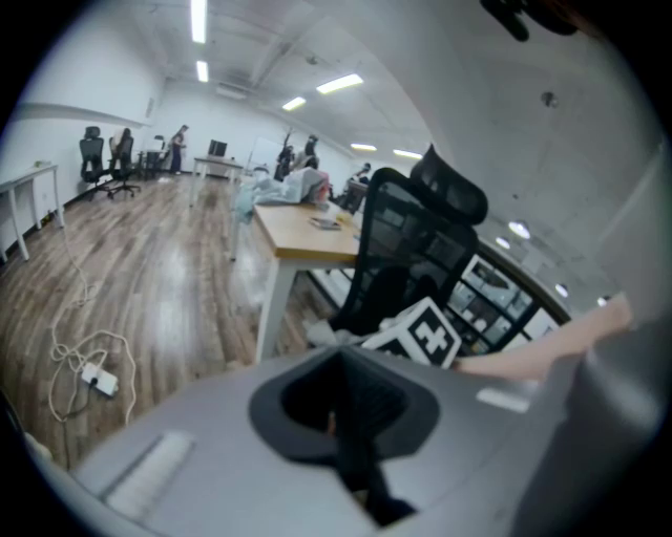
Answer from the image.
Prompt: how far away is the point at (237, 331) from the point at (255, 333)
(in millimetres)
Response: 108 millimetres.

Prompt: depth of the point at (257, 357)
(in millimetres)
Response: 559 millimetres.

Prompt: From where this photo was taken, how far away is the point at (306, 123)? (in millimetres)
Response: 3966 millimetres.

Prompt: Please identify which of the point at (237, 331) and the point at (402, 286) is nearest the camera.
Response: The point at (402, 286).

